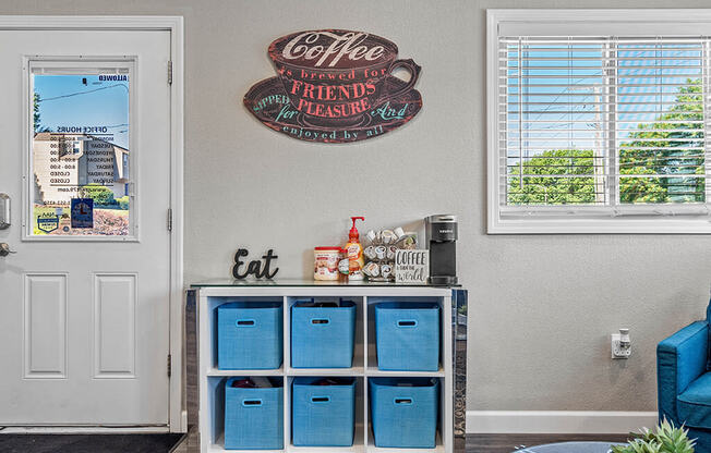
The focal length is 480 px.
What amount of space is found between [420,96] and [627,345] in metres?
1.61

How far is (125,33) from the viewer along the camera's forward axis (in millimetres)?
2451

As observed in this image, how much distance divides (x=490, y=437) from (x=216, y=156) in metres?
1.96

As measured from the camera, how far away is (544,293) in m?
2.45

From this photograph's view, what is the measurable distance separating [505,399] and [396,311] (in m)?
0.84

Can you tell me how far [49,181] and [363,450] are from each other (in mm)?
2042

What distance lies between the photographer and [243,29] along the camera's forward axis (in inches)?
96.2

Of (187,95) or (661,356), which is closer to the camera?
(661,356)

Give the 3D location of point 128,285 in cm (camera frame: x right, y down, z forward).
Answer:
(-116, 30, 245)

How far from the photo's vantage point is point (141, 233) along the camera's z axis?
8.03 feet

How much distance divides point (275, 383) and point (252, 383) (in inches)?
5.8

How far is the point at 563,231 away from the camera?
243 cm

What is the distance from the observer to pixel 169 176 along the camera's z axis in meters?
2.45

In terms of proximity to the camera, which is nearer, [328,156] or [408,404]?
[408,404]

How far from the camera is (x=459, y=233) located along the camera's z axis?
8.02 feet

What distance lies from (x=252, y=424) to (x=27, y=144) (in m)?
1.80

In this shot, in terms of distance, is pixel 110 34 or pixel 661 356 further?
pixel 110 34

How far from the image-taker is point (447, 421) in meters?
2.06

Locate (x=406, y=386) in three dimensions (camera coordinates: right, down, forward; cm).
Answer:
(23, 71, 215)

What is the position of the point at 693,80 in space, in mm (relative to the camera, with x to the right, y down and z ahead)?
(1746, -759, 2494)

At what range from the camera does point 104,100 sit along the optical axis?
2.47 m
